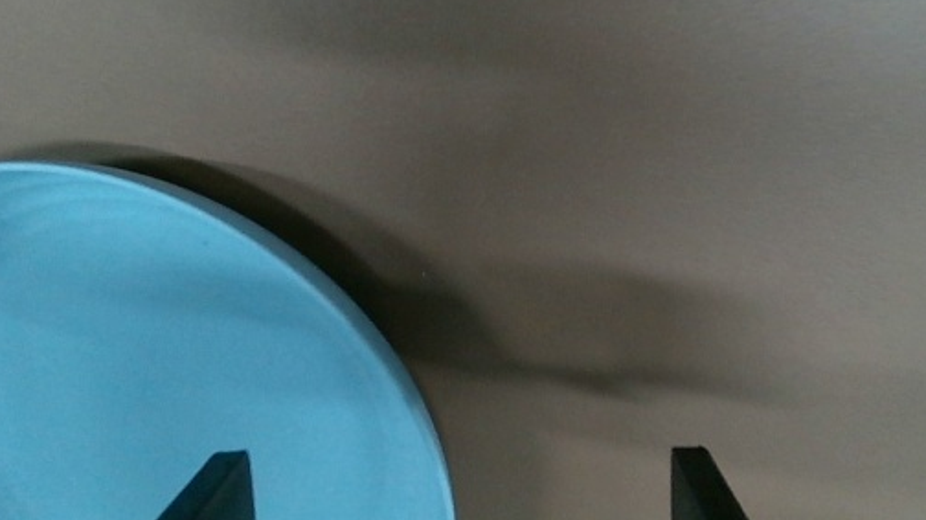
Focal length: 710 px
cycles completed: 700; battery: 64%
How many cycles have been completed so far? So far, 700 cycles have been completed.
To line the hand up with the blue plate at pixel [140, 362], how far left or right, and how far up or down? Answer in a sentence. Adjust 0.102 metres to the left and 0.004 metres up.
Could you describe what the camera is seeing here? A round, light blue object that looks like a plate or shallow dish is partly in view on the left, resting on a plain brownish-grey surface. Dark shadows stretch across the surface to the right of it. Two dark gripper fingertips poke in from the bottom edge.
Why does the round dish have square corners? It doesn't; its visible edge is curved.
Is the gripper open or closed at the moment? It's open.
